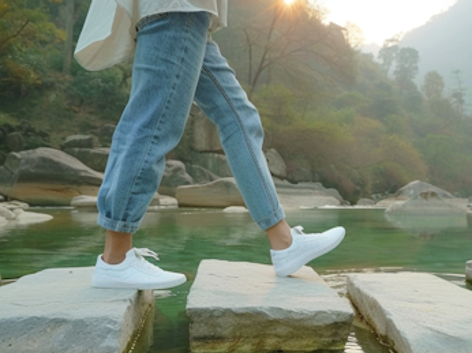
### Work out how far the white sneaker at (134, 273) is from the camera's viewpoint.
1.716 m

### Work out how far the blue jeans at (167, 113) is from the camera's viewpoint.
1.588 m

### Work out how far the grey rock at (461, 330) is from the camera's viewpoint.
1.480 m

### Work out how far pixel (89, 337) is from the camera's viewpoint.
1.381 m

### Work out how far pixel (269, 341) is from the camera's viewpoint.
1.534 m

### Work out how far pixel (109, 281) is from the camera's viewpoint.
1.694 m

